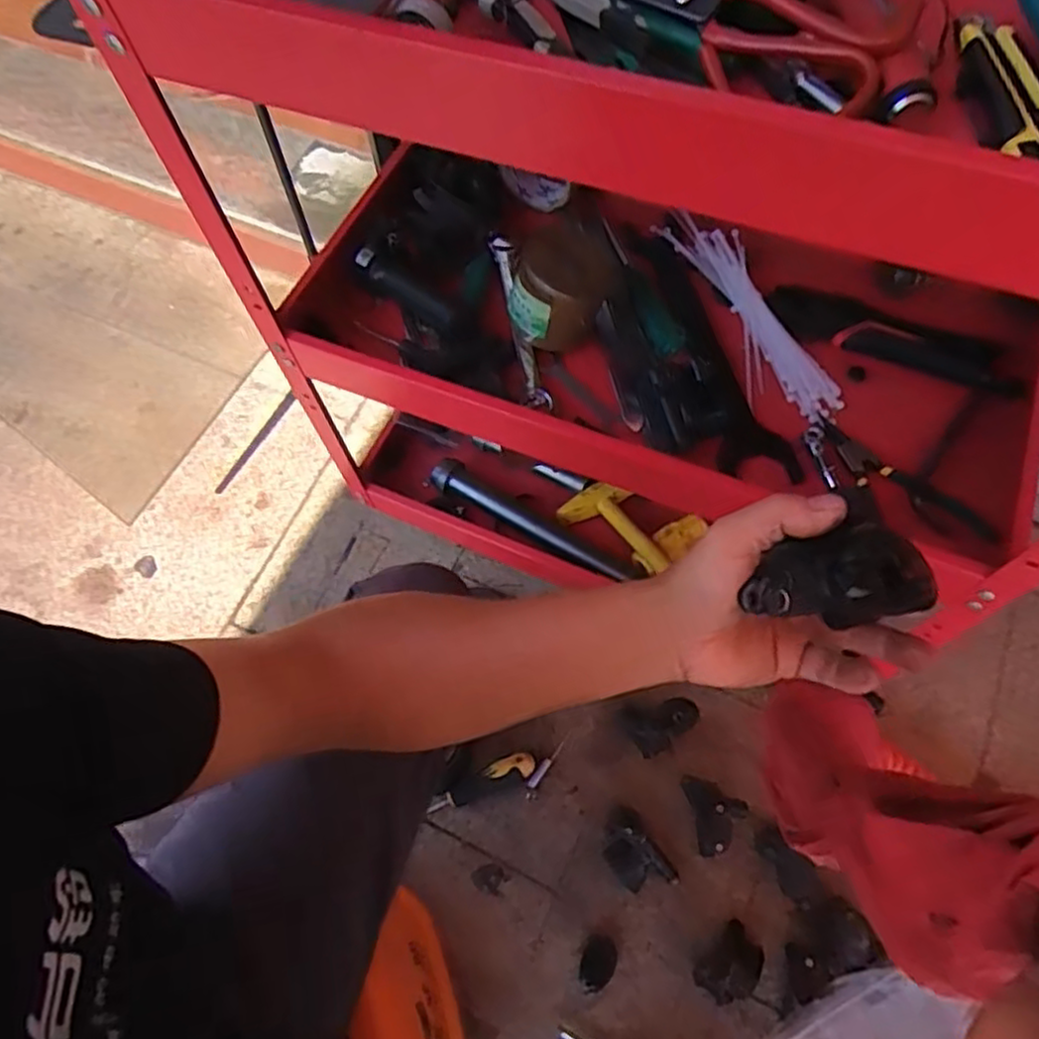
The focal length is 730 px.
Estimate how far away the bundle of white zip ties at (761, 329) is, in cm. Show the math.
Opposite edges: (675, 212), (813, 424)
Actual size: about 25.0 cm
Apparent size = sqrt((813 - 675)^2 + (424 - 212)^2) = 253 px
Depth = focal length * actual size / apparent size = 730 * 25.0 / 253 = 72.1 cm
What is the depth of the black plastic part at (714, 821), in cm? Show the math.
Opposite edges: (708, 780), (708, 858)
Actual size: about 9.0 cm
Apparent size = 858 - 780 = 78 px
Depth = focal length * actual size / apparent size = 730 * 9.0 / 78 = 84.2 cm
